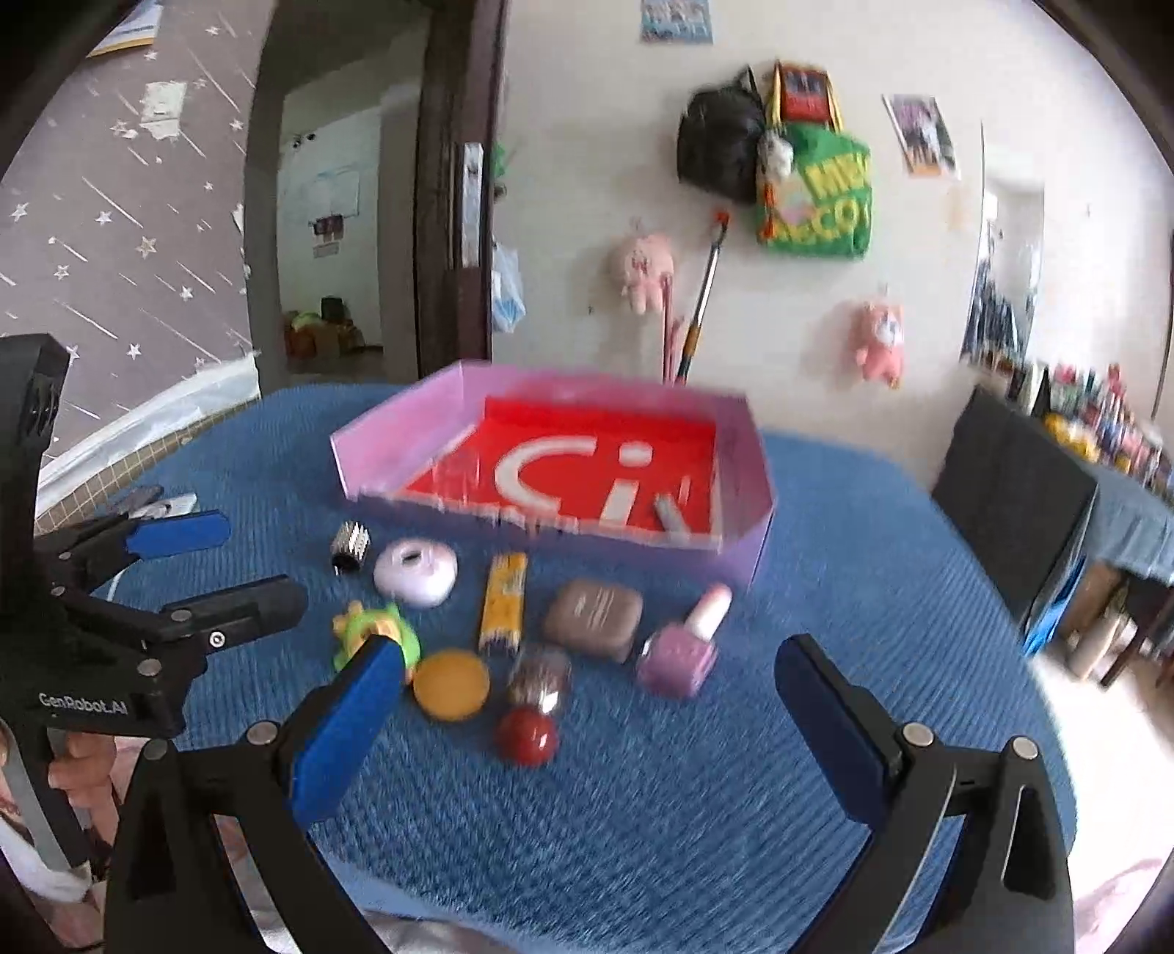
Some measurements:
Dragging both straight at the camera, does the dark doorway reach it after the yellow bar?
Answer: yes
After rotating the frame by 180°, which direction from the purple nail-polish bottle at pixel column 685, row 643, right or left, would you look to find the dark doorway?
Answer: right
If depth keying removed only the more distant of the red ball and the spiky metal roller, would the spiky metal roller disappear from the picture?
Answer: yes
